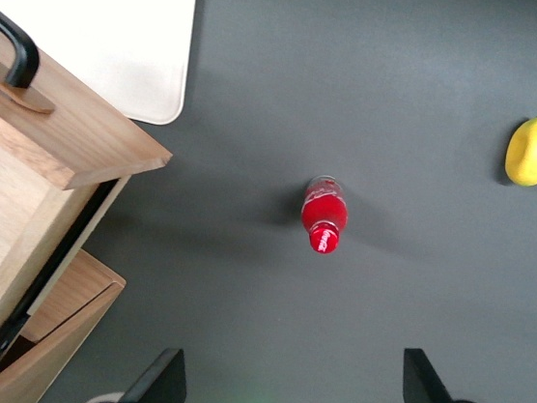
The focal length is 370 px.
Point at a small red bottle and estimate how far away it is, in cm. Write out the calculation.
Location: (325, 211)
Edges: (301, 215), (347, 215)
Size in pixels = 347 − 301 = 46 px
Physical size ≈ 5.0 cm
Distance from the camera = focal length × physical size ÷ size in pixels = 370 × 5.0 ÷ 46 = 40.2 cm
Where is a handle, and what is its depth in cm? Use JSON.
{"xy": [20, 75], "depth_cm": 23.2}
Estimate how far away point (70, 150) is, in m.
0.228
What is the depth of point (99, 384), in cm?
65.0
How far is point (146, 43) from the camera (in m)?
0.469
